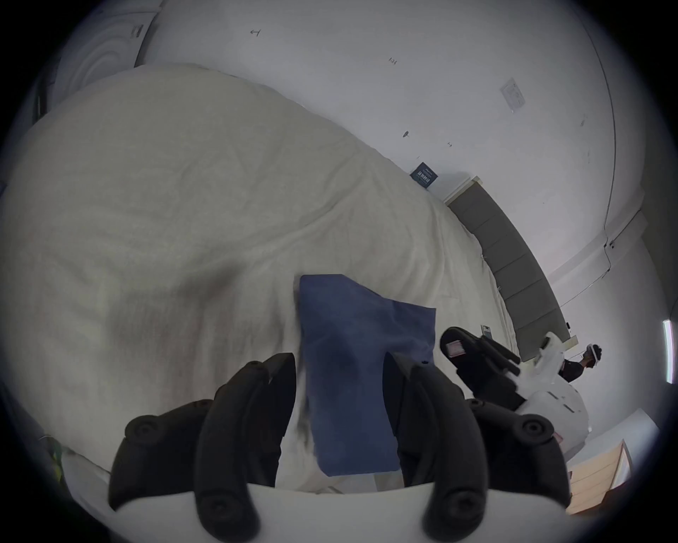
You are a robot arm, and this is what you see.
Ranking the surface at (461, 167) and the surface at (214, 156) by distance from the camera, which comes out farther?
The surface at (461, 167) sits farther back.
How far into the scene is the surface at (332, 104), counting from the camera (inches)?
Looks like 30.8 inches.
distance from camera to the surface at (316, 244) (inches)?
Estimated at 10.7 inches.
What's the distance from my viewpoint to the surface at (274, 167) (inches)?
Approximately 12.0 inches.
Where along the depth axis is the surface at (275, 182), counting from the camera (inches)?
Close to 11.3 inches.
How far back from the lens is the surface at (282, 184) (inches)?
Maybe 11.6 inches.
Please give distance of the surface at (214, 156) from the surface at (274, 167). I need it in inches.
My estimate is 4.2 inches.
